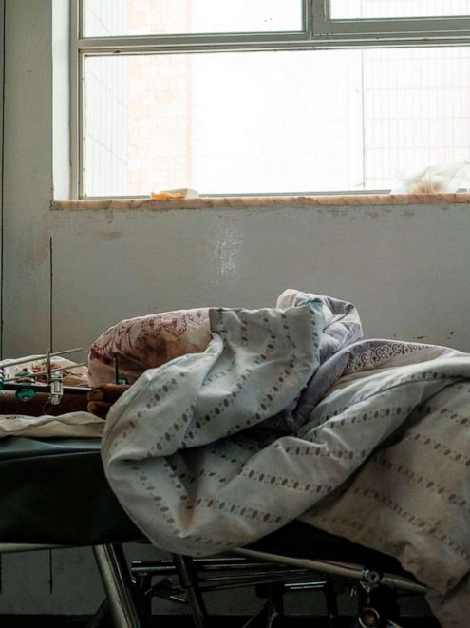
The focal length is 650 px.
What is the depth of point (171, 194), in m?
1.983
